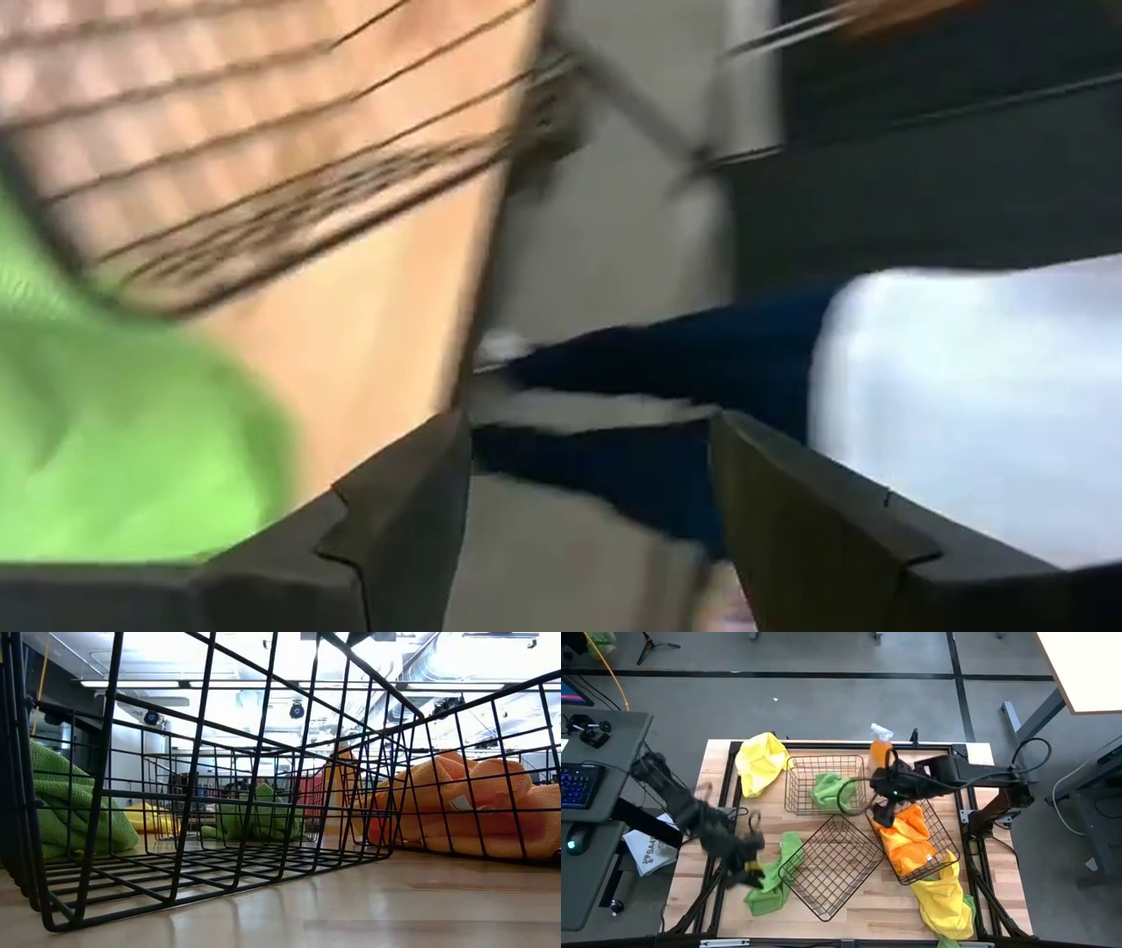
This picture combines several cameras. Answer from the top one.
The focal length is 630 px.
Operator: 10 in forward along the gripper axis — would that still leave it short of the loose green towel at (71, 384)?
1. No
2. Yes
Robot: 1. No
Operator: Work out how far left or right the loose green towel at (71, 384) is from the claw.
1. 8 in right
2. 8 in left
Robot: 2. 8 in left
